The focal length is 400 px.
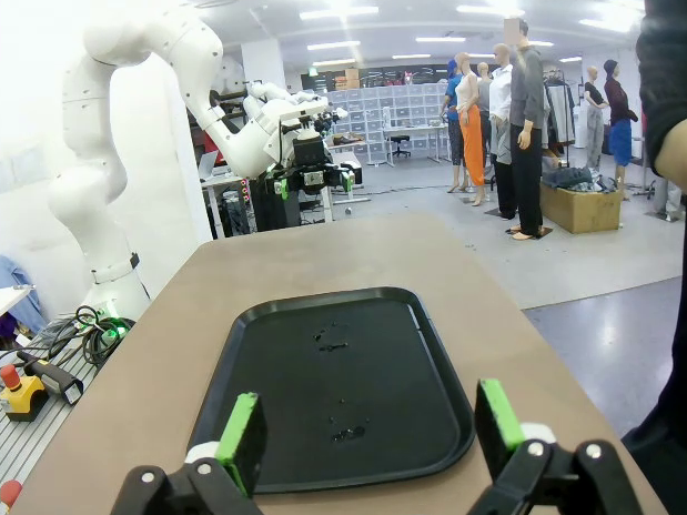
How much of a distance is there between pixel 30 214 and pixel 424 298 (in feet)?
7.686

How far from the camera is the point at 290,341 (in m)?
0.493

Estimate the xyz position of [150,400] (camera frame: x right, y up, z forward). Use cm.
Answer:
(-22.2, -16.3, 41.0)

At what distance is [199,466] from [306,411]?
0.970 feet

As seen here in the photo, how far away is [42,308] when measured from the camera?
2.061 metres

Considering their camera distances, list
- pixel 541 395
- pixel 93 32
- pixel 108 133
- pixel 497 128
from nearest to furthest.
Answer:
1. pixel 541 395
2. pixel 93 32
3. pixel 108 133
4. pixel 497 128

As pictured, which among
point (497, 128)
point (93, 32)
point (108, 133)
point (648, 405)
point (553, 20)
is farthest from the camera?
point (553, 20)

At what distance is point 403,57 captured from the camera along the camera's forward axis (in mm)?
5524

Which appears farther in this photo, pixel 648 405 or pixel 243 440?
pixel 648 405

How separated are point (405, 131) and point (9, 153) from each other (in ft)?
17.102

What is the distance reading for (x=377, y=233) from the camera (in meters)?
0.870

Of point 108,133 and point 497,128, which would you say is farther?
point 497,128

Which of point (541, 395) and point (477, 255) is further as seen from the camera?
point (477, 255)

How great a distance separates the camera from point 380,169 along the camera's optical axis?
6.115 m

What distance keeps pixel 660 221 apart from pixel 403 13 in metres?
4.142

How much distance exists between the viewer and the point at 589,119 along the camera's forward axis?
15.353 ft

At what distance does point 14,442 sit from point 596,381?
2022mm

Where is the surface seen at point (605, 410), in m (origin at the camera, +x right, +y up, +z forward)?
(1.092, -0.620, 1.347)

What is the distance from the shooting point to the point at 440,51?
5.517 metres

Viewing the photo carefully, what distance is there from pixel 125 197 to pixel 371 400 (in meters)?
1.888

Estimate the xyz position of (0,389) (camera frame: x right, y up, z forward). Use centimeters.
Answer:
(-75.7, -28.6, 62.5)

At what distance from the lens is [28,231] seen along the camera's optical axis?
1.880m

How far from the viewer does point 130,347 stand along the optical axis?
1.756 ft
